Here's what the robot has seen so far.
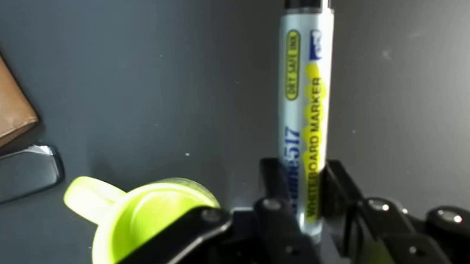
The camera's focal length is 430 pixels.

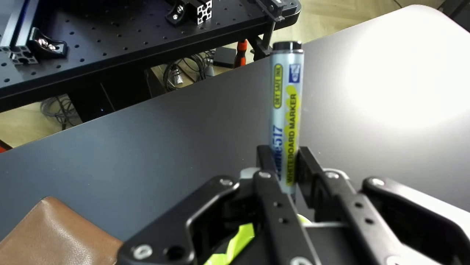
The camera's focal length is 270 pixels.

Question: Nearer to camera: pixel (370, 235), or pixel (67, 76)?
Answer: Pixel (370, 235)

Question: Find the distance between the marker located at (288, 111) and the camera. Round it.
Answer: ~16 cm

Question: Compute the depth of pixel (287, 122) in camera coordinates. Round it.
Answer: ~16 cm

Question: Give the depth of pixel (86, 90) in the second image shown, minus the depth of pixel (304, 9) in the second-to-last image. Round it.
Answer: 30 cm

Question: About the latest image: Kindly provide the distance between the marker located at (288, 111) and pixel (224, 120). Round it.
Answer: ~23 cm

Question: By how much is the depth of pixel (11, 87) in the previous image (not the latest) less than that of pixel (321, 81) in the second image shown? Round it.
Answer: 11 cm

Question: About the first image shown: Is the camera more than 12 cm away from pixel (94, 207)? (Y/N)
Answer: Y

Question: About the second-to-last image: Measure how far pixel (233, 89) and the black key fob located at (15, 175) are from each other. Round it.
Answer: ~19 cm

